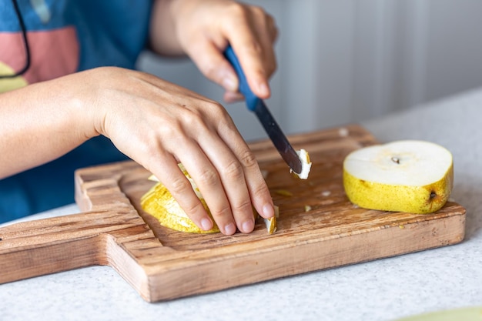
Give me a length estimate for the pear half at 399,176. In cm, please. around 8.0 cm
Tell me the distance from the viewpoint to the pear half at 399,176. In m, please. around 0.741 m
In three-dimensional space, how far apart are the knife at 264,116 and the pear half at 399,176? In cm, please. around 13.9 cm
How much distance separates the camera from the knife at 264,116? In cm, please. around 82.8 cm
